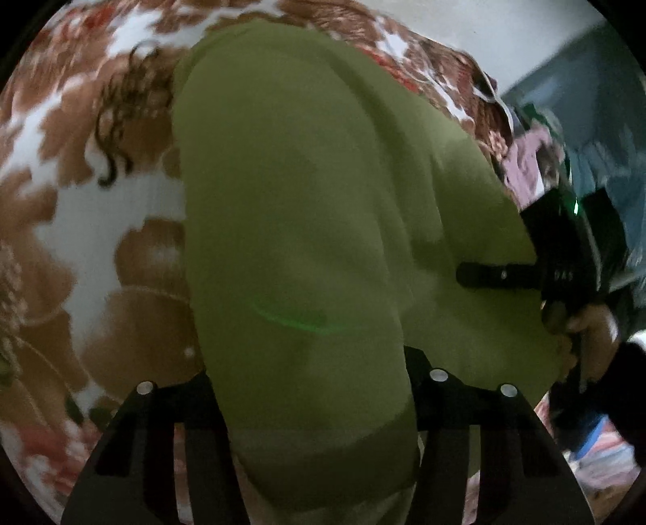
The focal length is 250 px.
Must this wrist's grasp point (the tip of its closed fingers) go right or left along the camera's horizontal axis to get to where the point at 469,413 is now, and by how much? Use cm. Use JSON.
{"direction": "right", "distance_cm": 4.3}

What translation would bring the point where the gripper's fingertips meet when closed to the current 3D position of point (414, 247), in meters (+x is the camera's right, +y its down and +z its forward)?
(0.060, -0.048, 0.033)

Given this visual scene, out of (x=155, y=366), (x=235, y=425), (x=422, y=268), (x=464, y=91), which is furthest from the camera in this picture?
(x=464, y=91)

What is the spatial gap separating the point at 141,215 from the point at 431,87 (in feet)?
1.851

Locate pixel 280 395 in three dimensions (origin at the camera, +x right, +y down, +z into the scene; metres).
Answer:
(-0.013, 0.036, 0.062)

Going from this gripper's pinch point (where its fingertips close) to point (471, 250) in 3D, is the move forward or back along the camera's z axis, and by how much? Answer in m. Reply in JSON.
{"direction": "forward", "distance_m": 0.052}

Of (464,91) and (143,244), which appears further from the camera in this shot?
(464,91)

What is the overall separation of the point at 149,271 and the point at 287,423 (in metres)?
0.104

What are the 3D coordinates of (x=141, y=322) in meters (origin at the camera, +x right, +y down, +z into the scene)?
(-0.093, 0.028, 0.096)

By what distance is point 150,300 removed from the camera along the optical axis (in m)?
0.103

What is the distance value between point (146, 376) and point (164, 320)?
32 mm

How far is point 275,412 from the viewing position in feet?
0.196

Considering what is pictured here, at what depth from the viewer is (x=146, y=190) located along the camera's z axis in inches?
4.60

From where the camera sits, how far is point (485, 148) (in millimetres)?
486

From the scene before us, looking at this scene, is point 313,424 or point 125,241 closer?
point 313,424

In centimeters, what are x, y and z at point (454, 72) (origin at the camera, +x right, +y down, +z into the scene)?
(34.6, -52.6, 45.5)

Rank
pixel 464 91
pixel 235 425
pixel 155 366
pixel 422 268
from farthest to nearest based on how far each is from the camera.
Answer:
pixel 464 91, pixel 422 268, pixel 155 366, pixel 235 425

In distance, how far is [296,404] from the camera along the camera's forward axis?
0.201 ft

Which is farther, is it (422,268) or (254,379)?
(422,268)

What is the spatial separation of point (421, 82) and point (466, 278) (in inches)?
17.39

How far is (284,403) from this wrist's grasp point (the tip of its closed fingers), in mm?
70

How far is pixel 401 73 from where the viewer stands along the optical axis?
13.34 inches

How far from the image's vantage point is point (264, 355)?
66 mm

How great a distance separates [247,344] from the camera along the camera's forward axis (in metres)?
0.067

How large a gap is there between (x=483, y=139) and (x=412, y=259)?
590 millimetres

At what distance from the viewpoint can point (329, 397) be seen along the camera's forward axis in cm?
6.3

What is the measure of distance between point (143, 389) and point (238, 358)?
1.63 inches
